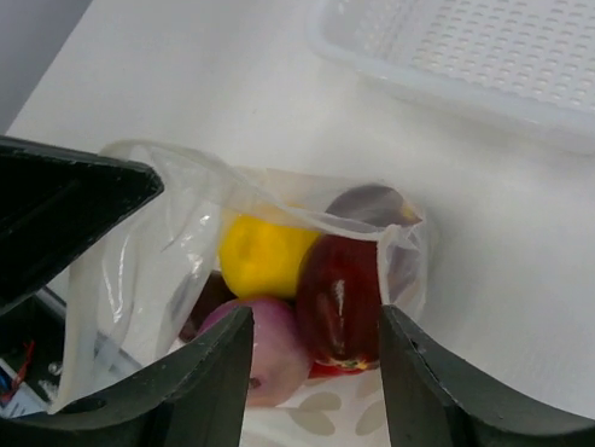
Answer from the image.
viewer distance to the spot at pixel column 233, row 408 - 4 in
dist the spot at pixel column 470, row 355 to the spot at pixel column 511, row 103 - 7 in
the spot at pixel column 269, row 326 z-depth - 11 in
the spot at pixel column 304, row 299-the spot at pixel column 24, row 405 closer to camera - The spot at pixel column 304, row 299
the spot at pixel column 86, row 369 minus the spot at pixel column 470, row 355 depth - 5 in
